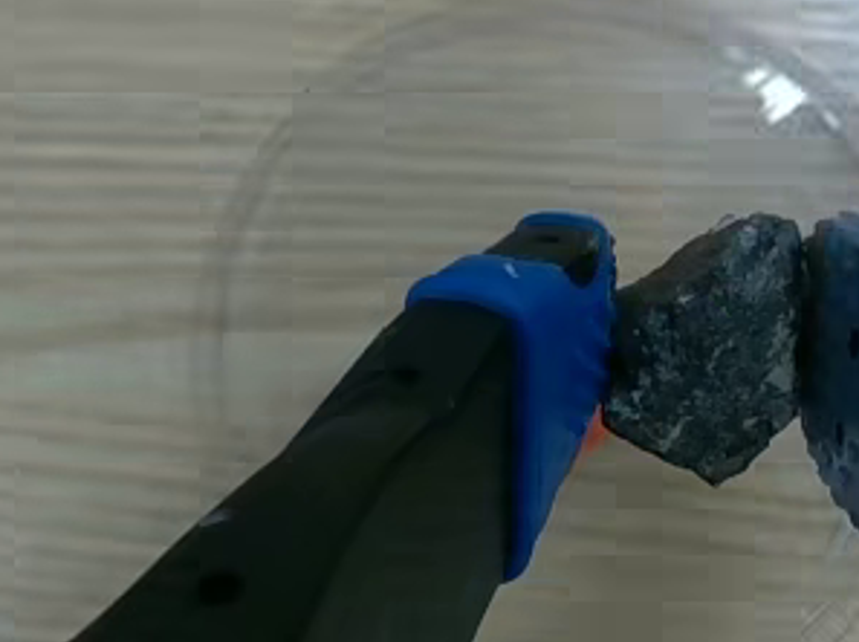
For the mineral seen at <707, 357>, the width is 2.2 centimetres.
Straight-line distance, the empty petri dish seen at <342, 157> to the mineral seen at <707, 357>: 5.5 centimetres.
